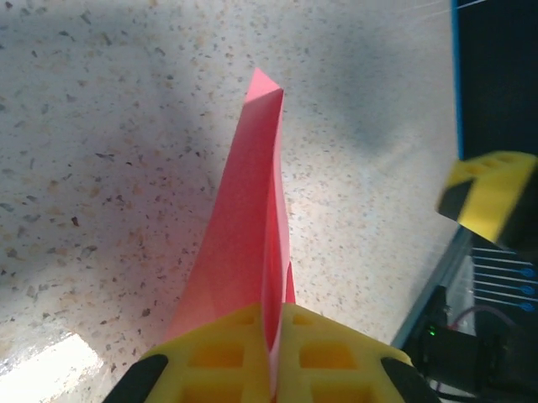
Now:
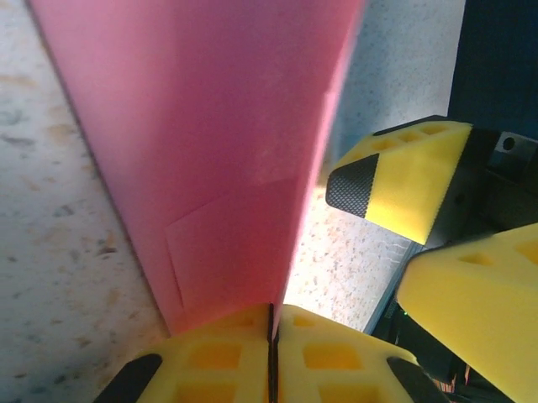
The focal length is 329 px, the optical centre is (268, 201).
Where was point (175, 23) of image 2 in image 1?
[211, 210]
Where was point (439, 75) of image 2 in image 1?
[432, 123]
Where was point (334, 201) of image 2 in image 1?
moved
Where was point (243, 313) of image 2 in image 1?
on the gripper
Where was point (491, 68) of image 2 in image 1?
[494, 97]
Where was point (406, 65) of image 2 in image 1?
[383, 139]
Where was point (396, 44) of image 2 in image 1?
[367, 133]
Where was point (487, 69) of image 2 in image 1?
[490, 98]
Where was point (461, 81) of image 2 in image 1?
[469, 112]
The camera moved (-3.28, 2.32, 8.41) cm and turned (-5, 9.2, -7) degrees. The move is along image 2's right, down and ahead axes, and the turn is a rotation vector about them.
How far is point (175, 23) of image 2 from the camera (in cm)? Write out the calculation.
Same point in image 1: (211, 210)
Lens distortion: small
Corrected for the turn = (211, 210) rotated by (5, -9.2, 7) degrees = (156, 170)
Shift in y = 170 − 23 = 147 px
Pixels from centre = 170 − 201 = -31 px
Depth = (focal length × move down − pixels from centre × move ahead) ÷ shift = (329 × 2.32 − (-31) × 8.41) ÷ 147 = (763.28 − (-260.71)) ÷ 147 = 1023.99 ÷ 147 = 7.0 cm
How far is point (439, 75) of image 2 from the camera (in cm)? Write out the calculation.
Same point in image 1: (432, 123)
Lens distortion: small
Corrected for the turn = (432, 123) rotated by (5, -9.2, 7) degrees = (383, 115)
Shift in x = 383 − 439 = -56 px
Pixels from centre = 383 − 268 = 115 px
Depth = (focal length × move right − pixels from centre × move ahead) ÷ shift = (329 × (-3.28) − 115 × 8.41) ÷ (-56) = (-1079.12 − 967.15) ÷ (-56) = -2046.27 ÷ (-56) = 36.5 cm
